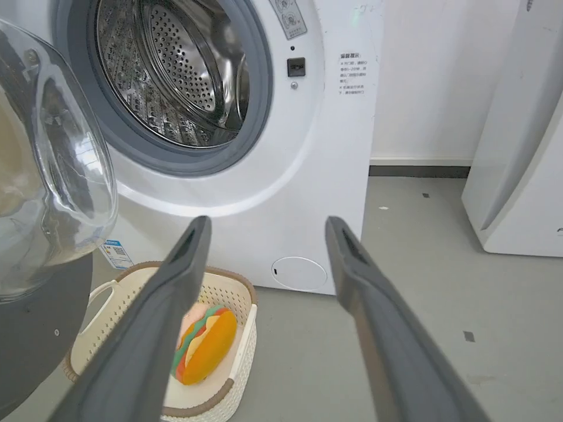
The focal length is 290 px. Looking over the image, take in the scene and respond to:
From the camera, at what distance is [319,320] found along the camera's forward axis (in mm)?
617

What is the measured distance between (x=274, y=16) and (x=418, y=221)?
2.208ft

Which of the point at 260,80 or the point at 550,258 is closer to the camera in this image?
the point at 260,80

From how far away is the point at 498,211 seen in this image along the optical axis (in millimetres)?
661

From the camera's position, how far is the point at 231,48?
70.7 cm

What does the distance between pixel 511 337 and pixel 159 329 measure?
27.66 inches

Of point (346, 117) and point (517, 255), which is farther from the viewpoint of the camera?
point (517, 255)

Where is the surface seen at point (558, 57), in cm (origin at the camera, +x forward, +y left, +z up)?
(45.0, -42.7, 23.7)

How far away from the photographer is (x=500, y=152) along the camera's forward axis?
62.4cm

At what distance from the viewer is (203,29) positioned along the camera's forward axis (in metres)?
0.69

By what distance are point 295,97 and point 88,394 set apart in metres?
0.39

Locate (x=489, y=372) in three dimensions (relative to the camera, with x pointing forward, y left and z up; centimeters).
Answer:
(51.5, -36.1, -28.0)

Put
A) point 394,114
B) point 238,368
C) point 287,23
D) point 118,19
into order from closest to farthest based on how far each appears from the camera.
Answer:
point 287,23, point 238,368, point 118,19, point 394,114

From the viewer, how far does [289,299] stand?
662mm

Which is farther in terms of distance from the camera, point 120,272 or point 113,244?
point 120,272

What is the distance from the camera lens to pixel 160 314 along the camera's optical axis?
6.8 centimetres

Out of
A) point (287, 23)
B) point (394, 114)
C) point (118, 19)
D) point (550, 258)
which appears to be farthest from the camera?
point (394, 114)

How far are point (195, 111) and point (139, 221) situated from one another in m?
0.38

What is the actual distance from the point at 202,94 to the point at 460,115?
72.1 centimetres

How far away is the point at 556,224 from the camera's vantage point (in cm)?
60.5

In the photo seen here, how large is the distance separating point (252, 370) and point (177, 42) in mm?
779

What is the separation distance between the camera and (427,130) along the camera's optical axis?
0.87 meters

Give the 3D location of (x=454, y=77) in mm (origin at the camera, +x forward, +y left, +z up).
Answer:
(768, -447, 347)
